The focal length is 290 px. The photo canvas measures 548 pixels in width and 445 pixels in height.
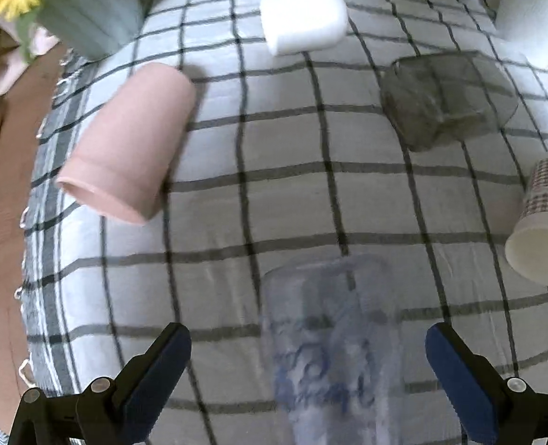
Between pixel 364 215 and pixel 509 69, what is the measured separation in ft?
0.887

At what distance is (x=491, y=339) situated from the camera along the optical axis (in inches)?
5.87

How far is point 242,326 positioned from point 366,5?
1.124ft

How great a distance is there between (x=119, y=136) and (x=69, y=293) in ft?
0.461

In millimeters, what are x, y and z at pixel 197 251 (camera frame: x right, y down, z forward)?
(-52, 19, 189)

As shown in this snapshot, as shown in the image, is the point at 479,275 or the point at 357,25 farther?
the point at 357,25

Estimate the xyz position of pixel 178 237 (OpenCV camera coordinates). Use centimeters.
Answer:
(-6.7, 1.0, 19.3)

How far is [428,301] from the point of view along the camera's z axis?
16.4 cm

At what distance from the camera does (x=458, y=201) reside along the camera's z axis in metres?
0.179

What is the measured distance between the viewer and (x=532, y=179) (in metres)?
0.152

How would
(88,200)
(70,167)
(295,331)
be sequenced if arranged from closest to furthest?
(295,331), (70,167), (88,200)

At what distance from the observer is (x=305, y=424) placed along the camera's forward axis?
10.4cm

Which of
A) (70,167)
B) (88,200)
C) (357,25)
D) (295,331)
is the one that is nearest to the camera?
(295,331)

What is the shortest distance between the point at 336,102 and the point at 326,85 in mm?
20

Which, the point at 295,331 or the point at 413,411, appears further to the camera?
the point at 413,411

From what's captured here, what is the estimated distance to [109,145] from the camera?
5.75 inches

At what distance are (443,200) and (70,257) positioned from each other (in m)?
0.300

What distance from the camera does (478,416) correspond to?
5.1 cm

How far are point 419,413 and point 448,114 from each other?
0.198 meters

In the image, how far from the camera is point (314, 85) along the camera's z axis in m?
0.216

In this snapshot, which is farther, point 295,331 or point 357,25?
point 357,25

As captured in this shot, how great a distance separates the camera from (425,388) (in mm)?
148

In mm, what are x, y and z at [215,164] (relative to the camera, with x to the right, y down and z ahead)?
(-43, -42, 205)
